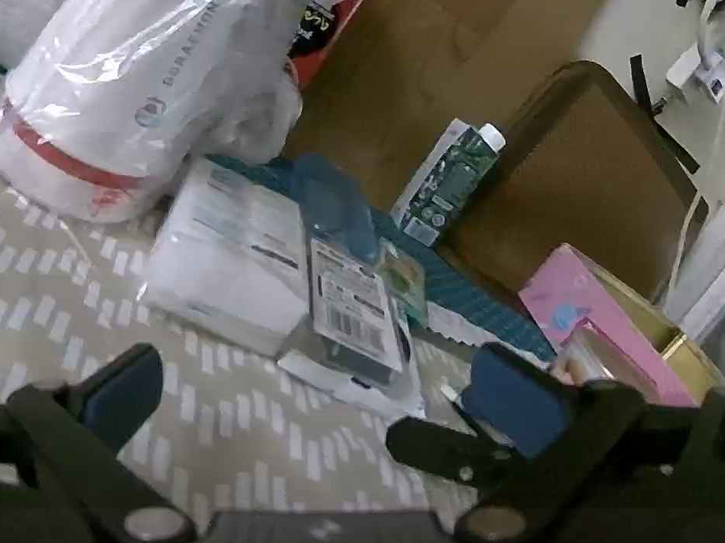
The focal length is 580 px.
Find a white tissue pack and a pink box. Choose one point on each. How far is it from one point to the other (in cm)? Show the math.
White tissue pack: pixel (226, 264), depth ~ 20.5 cm
Pink box: pixel (565, 298), depth ~ 49.3 cm
Gap across the image ~ 26.0 cm
Depth gap = 49.3 - 20.5 = 28.8 cm
Distance = sqrt(gap across the image**2 + depth gap**2) = sqrt(26.0**2 + 28.8**2) = 38.8 cm
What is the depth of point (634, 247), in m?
0.672
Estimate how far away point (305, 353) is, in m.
0.215
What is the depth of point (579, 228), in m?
0.638
